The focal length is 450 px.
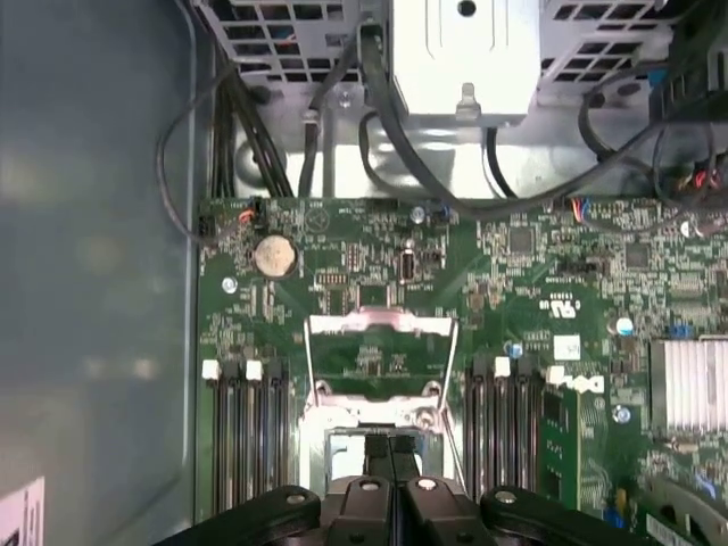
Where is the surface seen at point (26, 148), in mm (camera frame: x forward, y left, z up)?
(108, 81, 31)

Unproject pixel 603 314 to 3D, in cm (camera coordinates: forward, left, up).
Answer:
(22.3, -12.0, -1.8)

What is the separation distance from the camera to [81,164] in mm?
133

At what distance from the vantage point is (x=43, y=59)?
0.114m

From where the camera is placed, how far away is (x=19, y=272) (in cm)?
10.7

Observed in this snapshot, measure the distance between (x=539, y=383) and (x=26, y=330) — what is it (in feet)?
0.656

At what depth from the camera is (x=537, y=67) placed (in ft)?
0.481

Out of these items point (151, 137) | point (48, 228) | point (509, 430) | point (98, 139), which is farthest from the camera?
point (509, 430)

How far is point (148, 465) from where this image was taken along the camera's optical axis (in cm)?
18.2

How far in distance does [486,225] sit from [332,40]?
4.43 inches

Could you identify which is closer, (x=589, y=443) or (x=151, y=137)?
(x=151, y=137)

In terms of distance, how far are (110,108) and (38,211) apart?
0.176 feet

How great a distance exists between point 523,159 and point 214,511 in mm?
237

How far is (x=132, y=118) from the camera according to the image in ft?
0.542

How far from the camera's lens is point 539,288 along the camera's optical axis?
224 millimetres

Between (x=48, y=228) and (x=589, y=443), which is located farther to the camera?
(x=589, y=443)

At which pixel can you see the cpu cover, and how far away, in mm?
(355,324), 220 mm

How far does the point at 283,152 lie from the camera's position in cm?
24.6
